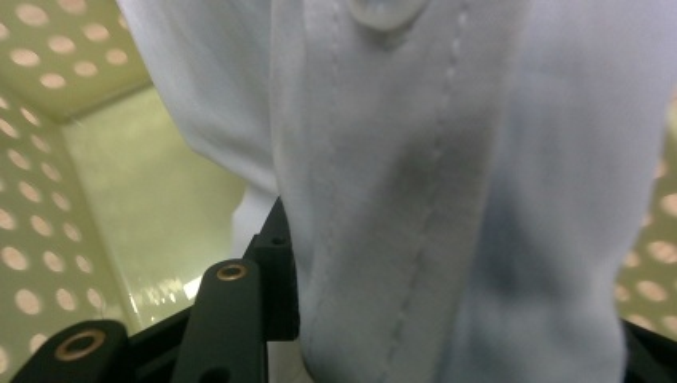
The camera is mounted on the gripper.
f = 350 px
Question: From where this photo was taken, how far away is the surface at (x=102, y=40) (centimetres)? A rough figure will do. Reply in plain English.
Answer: I'd say 16 cm.

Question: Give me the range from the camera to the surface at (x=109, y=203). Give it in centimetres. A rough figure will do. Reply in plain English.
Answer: Looks like 16 cm.

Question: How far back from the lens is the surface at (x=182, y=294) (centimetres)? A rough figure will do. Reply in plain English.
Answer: About 15 cm.

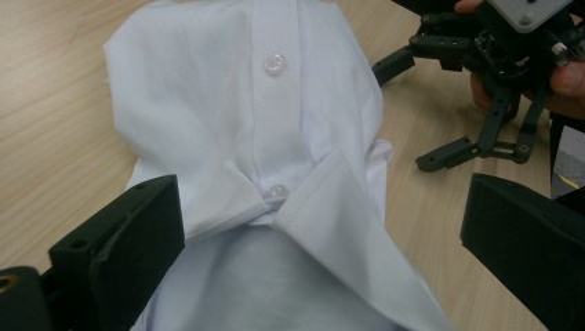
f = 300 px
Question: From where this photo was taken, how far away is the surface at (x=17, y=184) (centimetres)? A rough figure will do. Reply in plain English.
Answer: I'd say 17 cm.

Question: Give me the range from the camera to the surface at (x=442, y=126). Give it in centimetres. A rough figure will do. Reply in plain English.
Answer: Looks like 28 cm.

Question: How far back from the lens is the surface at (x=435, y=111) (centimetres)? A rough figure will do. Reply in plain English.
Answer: About 30 cm.

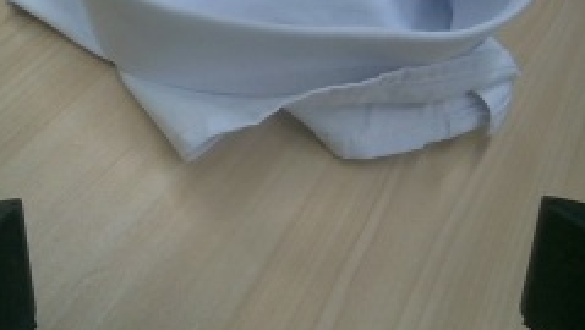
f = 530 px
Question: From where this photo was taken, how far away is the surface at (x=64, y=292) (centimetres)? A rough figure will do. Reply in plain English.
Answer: I'd say 14 cm.

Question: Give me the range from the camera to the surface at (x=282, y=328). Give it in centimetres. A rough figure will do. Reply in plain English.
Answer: Looks like 16 cm.

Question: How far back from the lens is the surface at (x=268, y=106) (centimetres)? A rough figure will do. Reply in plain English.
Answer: About 16 cm.

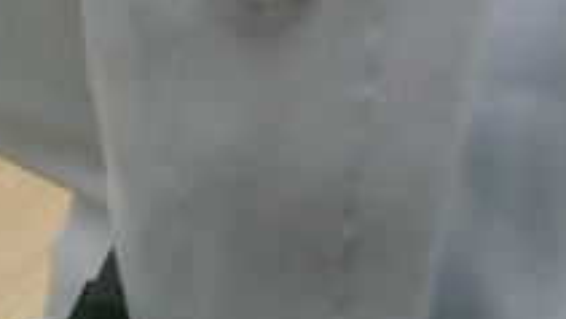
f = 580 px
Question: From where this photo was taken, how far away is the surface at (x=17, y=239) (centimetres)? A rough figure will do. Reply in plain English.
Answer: I'd say 26 cm.

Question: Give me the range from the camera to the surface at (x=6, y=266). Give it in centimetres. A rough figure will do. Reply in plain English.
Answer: Looks like 25 cm.

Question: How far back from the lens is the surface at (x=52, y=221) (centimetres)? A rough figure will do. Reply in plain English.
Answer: About 27 cm.

